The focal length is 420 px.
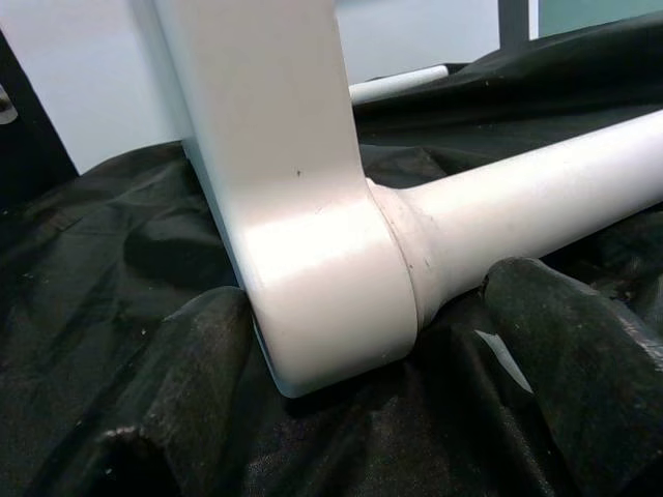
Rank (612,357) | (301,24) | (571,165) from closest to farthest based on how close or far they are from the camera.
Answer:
1. (612,357)
2. (301,24)
3. (571,165)

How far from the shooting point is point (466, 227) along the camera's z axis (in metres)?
0.116

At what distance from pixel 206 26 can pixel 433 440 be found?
4.06 inches

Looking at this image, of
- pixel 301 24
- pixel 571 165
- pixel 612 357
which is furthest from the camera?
pixel 571 165

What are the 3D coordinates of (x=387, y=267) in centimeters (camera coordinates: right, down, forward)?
(1.2, 0.5, 9.8)

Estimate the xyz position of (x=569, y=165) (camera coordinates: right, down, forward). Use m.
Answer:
(0.074, -0.027, 0.135)

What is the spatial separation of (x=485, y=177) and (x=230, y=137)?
0.077 metres

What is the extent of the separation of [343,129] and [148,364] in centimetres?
6.3

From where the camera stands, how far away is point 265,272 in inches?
3.63

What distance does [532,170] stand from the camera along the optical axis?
12.9 cm

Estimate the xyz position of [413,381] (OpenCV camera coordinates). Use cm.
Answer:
(2.1, 3.7, 11.5)

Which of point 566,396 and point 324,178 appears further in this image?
point 324,178

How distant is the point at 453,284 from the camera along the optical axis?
0.117 m

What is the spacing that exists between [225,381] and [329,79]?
0.214 feet

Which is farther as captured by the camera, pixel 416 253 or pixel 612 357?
pixel 416 253

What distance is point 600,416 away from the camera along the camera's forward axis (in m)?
0.064

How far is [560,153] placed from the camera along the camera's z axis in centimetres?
13.8

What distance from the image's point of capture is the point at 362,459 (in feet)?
0.323

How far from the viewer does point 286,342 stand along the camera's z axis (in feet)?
0.311

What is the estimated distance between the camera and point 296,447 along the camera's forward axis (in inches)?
4.04

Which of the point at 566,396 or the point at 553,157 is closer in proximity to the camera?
the point at 566,396

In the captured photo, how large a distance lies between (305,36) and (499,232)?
7.3cm

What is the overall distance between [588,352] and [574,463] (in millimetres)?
20
